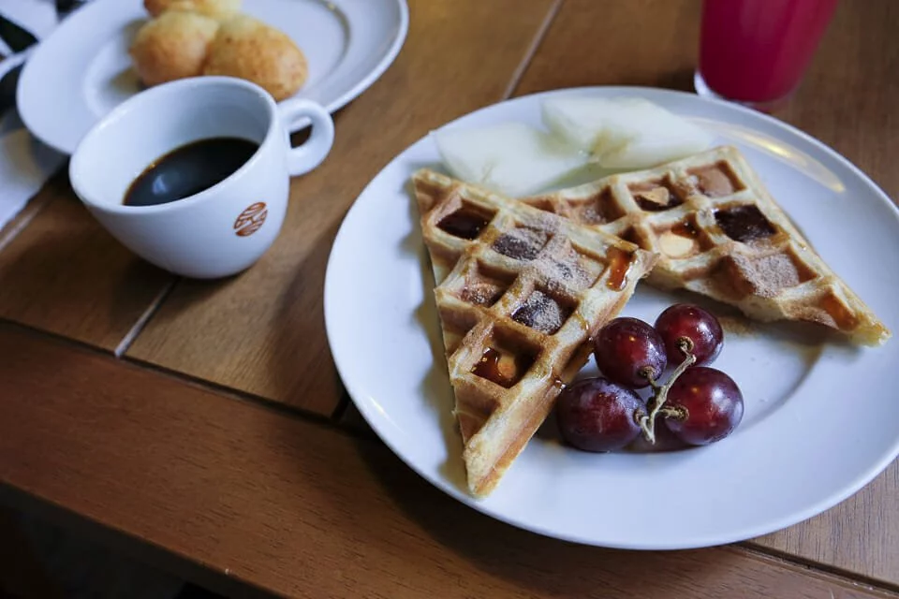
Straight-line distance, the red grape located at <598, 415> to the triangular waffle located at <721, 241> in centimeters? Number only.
9.6
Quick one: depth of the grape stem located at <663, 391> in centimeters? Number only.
30.8
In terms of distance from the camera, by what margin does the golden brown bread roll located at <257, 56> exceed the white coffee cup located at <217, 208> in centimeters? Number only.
8.6
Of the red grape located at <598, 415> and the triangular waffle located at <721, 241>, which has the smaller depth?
red grape
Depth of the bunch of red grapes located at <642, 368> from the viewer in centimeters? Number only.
32.0
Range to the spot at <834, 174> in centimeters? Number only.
38.2
